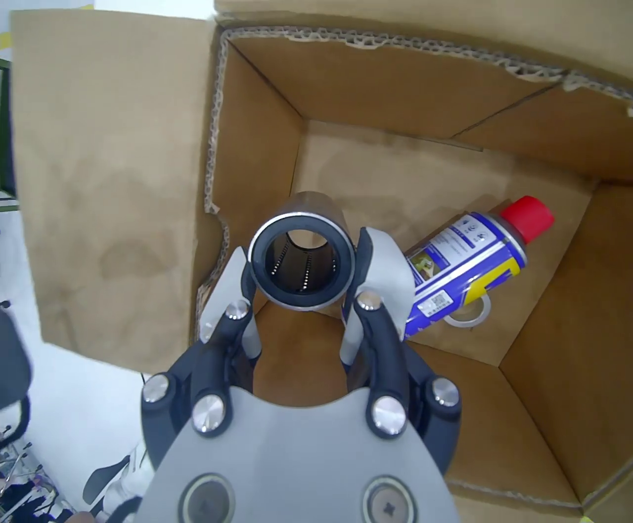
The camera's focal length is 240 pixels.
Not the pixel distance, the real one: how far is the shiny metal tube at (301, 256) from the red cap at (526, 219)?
~0.185 meters.
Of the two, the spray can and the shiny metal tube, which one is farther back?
The spray can.
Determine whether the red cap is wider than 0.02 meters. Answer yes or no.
Yes.
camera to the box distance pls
~0.129 meters.
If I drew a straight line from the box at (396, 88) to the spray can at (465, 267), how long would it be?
~0.141 meters.
